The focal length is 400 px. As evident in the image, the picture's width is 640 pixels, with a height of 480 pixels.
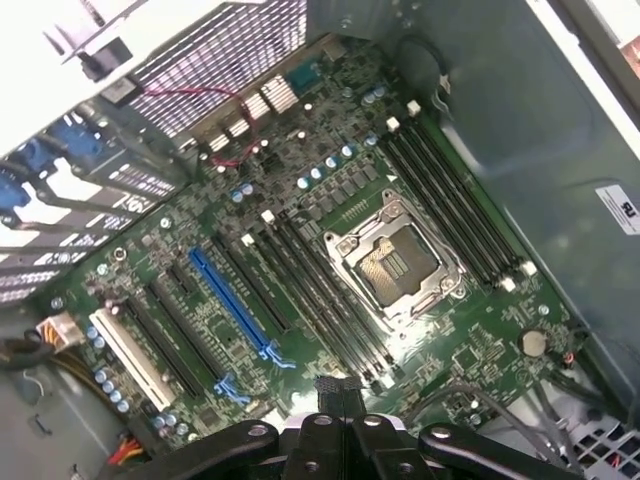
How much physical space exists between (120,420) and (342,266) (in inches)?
8.02

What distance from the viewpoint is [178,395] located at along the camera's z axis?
0.297 meters

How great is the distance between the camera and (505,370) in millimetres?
308

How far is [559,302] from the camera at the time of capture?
0.312 metres

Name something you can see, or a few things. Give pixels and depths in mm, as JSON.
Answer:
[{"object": "motherboard", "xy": [330, 261], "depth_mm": 292}, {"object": "empty processor socket", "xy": [398, 259], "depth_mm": 303}]

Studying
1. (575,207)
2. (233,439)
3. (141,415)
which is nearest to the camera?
(233,439)

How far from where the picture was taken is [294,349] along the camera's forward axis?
30.1cm

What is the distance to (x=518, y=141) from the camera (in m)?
0.240

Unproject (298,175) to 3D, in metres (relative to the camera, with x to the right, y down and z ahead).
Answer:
(-0.016, -0.053, 0.302)

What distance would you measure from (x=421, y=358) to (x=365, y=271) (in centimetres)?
8.1

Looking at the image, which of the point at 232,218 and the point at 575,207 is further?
the point at 232,218

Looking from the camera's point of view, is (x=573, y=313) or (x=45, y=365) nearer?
(x=45, y=365)

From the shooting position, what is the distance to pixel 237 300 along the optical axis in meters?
0.293

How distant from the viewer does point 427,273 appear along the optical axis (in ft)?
0.994

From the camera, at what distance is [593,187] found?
0.683ft

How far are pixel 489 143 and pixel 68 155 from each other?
0.253 m

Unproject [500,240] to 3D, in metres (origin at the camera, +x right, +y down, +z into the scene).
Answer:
(0.141, -0.003, 0.305)

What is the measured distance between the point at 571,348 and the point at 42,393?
0.375 m
